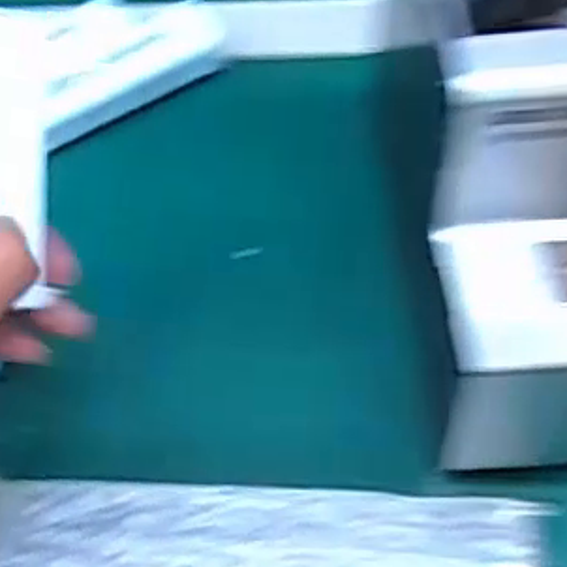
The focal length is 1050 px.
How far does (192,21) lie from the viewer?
1.639 ft

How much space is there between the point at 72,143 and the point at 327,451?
183mm

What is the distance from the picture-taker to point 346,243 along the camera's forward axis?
49.2 centimetres

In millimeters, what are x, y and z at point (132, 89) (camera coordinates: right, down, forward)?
(-73, -93, 497)

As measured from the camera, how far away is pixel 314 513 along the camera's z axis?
0.392 meters

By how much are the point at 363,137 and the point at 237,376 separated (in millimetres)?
129

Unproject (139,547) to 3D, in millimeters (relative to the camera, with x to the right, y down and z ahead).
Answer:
(-52, 95, 382)

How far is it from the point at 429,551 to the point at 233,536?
0.226 ft

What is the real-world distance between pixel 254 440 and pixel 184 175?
12.6 centimetres

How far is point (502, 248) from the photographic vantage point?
13.84 inches

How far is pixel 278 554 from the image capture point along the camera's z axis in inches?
15.03

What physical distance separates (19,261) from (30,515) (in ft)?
0.370

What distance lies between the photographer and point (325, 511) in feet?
1.286

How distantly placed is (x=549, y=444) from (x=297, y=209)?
164 mm

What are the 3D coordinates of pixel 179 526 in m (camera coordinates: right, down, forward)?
(-0.038, 0.089, 0.389)

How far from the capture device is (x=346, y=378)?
48.1 cm

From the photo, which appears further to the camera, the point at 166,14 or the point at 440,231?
the point at 166,14

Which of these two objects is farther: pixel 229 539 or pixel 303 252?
pixel 303 252

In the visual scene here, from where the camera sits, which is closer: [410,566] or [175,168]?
[410,566]

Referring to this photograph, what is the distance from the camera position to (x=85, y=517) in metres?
0.389

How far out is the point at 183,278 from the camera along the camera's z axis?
1.559 ft
